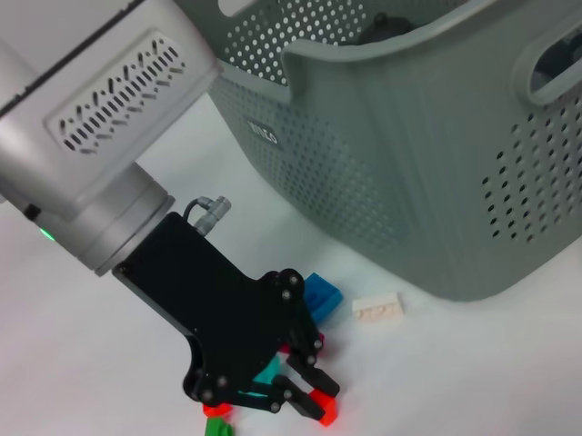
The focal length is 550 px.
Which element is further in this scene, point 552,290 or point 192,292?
point 552,290

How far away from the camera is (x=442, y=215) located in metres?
0.292

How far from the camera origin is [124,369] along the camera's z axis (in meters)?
0.438

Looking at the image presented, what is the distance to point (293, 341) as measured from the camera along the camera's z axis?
31.9 cm

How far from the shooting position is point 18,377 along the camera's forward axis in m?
0.484

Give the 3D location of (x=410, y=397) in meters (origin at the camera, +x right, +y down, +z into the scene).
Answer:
(0.067, 0.103, 0.324)

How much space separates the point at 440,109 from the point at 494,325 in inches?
6.10

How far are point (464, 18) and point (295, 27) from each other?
0.371m

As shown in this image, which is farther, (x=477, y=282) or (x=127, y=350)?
(x=127, y=350)

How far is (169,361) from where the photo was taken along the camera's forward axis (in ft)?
1.388

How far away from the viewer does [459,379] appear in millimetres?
320

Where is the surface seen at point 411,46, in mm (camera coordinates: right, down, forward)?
(45, -69, 219)

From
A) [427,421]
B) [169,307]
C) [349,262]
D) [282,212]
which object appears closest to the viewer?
[169,307]

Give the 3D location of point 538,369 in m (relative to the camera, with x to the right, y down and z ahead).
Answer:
(0.133, 0.082, 0.307)

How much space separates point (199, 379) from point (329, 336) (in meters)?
0.123

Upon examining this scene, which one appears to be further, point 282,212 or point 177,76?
point 282,212

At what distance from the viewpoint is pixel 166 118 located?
0.240 meters

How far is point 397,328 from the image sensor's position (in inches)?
14.21

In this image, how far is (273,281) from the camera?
0.963 feet

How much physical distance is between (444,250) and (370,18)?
36.9 cm

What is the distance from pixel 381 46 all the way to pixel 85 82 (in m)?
0.120

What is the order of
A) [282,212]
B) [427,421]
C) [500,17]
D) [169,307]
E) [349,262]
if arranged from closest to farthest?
[500,17], [169,307], [427,421], [349,262], [282,212]

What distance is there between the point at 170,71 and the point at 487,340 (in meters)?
0.235
